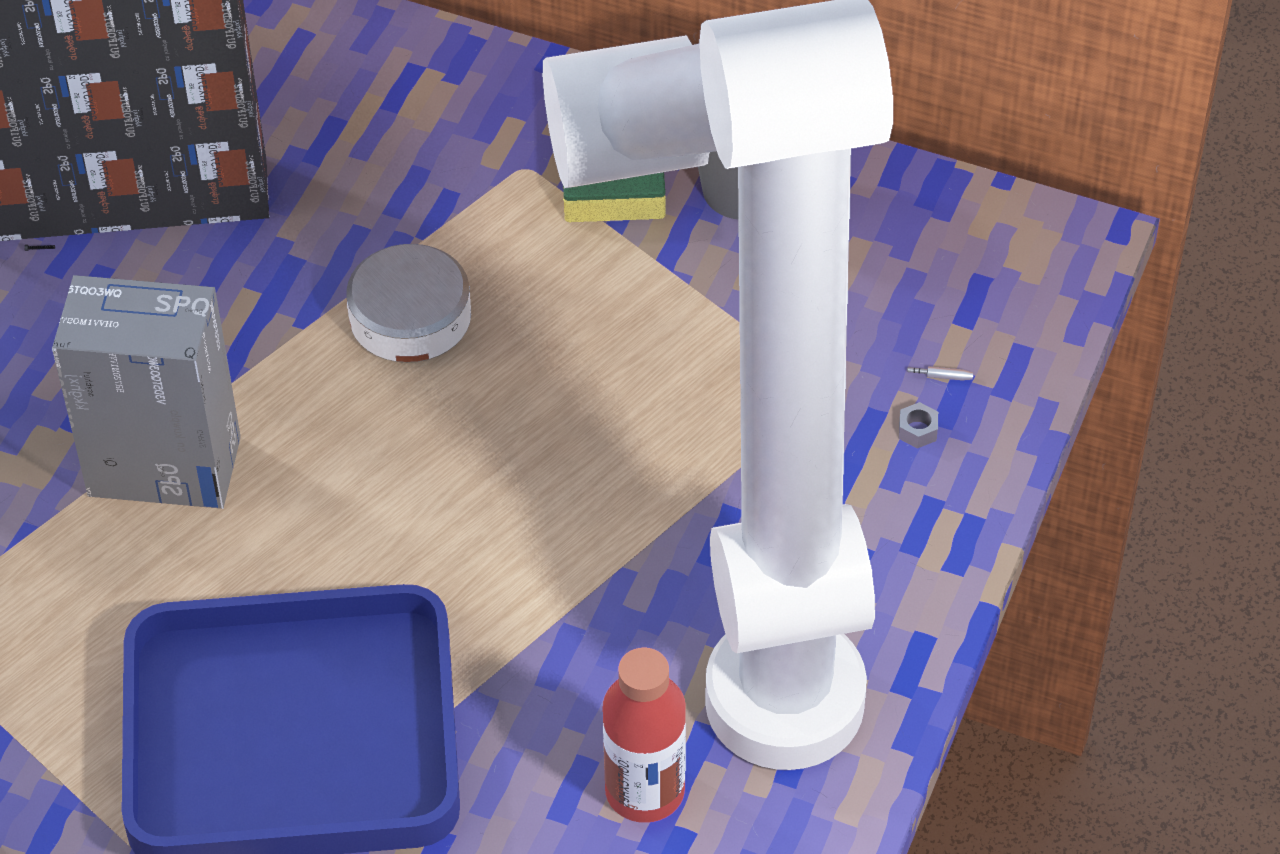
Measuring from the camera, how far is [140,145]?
2224mm

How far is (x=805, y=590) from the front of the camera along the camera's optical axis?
1.896m

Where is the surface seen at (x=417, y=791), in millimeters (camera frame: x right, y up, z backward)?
(-139, -228, -2004)

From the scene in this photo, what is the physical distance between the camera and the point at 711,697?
2.011 meters

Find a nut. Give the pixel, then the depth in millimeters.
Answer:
(922,416), 2177 millimeters

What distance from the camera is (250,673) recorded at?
2.058 meters

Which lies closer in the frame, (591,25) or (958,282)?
(958,282)

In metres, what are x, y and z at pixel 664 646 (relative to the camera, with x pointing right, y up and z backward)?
(0.016, -0.142, -2.073)

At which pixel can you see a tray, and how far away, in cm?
[290, 724], 203.5 cm

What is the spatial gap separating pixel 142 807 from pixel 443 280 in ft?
1.439

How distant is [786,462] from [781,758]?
0.262 m

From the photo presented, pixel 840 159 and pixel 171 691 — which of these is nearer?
pixel 840 159

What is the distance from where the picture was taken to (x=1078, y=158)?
7.764 feet

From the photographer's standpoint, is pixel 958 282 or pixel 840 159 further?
pixel 958 282

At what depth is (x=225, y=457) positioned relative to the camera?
213.3 centimetres

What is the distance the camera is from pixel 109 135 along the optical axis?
2.213 metres

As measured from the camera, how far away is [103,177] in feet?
7.369

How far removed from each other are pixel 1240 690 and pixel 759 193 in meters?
1.471

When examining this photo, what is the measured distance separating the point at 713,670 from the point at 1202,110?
0.580 m
